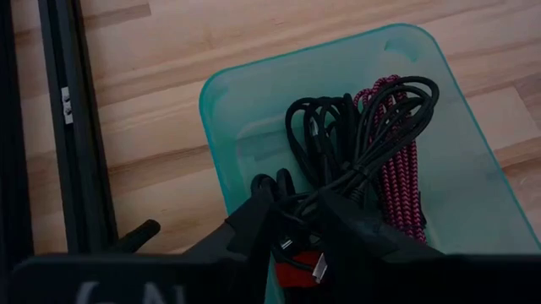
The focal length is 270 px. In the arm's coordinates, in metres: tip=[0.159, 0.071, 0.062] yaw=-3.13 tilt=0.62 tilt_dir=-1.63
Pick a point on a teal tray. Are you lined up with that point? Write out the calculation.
Teal tray: pixel (474, 214)
Where the gripper would land if lowered vertically: (281, 213)
Offset right in the picture ≈ 0.133 m
Offset up in the picture ≈ -0.001 m
Picture right, in the arm's axes = (cos(yaw), sin(yaw)) = (cos(-3.13), sin(-3.13)) = (-1.000, -0.012)
Picture up, in the arm's axes = (-sin(yaw), cos(yaw)) = (0.012, -1.000)
Move = offset right × picture right + offset up × picture up = 0.133 × (-1.000, -0.012) + (-0.001) × (0.012, -1.000) = (-0.133, -0.001) m
New position = tip + move = (0.159, 0.071) + (-0.133, -0.001) = (0.026, 0.070) m
Length of the move = √((-0.133)² + (-0.001)²) = 0.133 m
Lined up (within 0.02 m)? 0.133 ≥ 0.02, so no
